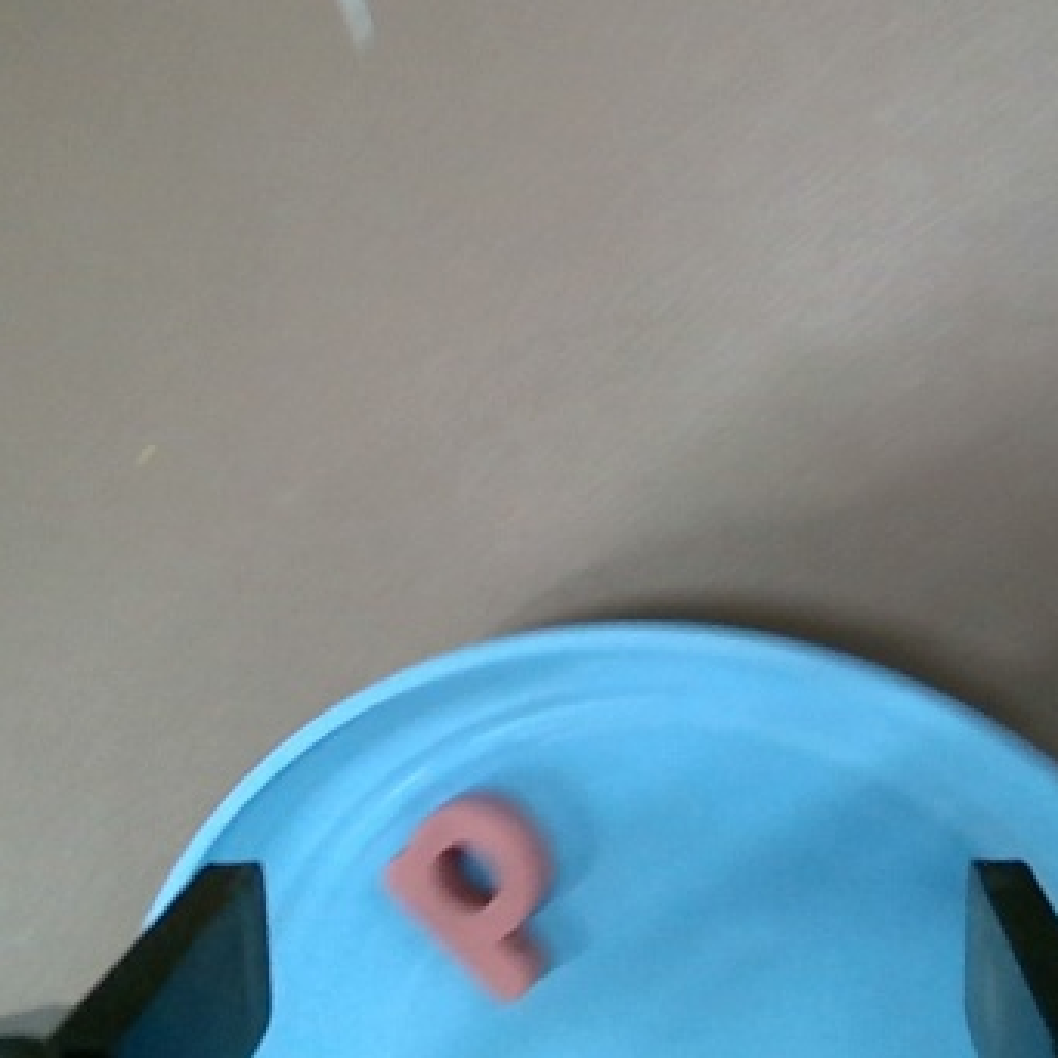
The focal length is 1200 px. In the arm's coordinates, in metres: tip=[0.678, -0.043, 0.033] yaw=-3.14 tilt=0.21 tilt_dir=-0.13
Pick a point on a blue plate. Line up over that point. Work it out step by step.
Blue plate: pixel (765, 808)
Going straight down, the gripper lands at: (675, 800)
Gap right in the picture ≈ 0.015 m
Gap up in the picture ≈ -0.001 m
Picture right, in the arm's axes = (cos(yaw), sin(yaw)) = (cos(-3.14), sin(-3.14)) = (-1.000, -0.002)
Picture up, in the arm's axes = (-sin(yaw), cos(yaw)) = (0.002, -1.000)
Move = gap right · picture right + gap up · picture up = 0.015 · (-1.000, -0.002) + (-0.001) · (0.002, -1.000) = (-0.015, 0.001) m
New position = tip + move = (0.678, -0.043) + (-0.015, 0.001) = (0.663, -0.042) m
Distance to move = √((-0.015)² + 0.001²) = 0.015 m
Lined up to begin with (within 0.02 m)? 0.015 < 0.02, so yes
